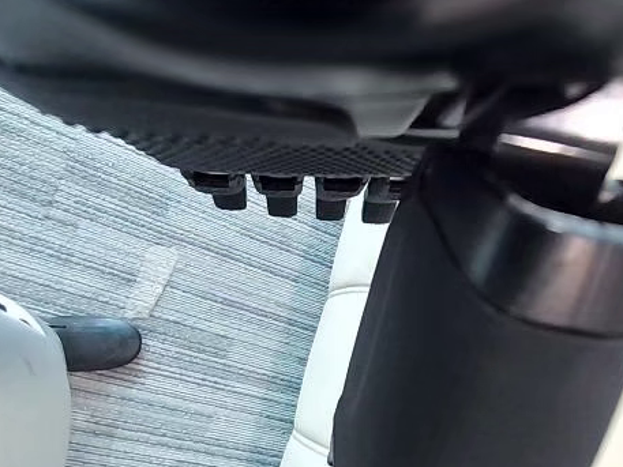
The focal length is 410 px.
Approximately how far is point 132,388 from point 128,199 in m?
0.263

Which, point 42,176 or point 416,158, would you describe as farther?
point 42,176

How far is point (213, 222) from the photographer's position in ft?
2.055

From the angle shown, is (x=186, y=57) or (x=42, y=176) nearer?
(x=186, y=57)

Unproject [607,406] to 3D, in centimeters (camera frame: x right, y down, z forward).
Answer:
(3.6, 2.1, 4.7)

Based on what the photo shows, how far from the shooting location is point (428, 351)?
0.051 meters

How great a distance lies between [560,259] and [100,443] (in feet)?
2.074

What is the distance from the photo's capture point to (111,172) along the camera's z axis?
584 mm

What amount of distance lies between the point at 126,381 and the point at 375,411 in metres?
0.584

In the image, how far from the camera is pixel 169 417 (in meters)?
0.561

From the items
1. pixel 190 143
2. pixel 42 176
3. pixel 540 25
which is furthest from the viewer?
pixel 42 176

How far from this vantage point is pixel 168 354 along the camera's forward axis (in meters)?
0.572

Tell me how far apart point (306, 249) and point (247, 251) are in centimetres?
9.9

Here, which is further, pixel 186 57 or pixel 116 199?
pixel 116 199

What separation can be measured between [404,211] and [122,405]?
60.1cm

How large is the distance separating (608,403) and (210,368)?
602 mm

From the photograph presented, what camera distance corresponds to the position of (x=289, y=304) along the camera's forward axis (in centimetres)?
64.9

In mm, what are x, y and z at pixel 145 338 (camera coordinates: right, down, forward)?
(-232, 147, 563)

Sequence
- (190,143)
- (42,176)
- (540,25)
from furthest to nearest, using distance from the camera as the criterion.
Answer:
(42,176) > (190,143) > (540,25)

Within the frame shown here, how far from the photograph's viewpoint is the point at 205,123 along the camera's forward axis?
0.190 feet

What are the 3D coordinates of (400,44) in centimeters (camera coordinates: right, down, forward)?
(1.0, -2.0, 4.6)

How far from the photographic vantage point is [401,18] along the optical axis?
0.044 m

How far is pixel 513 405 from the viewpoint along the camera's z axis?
0.047 m
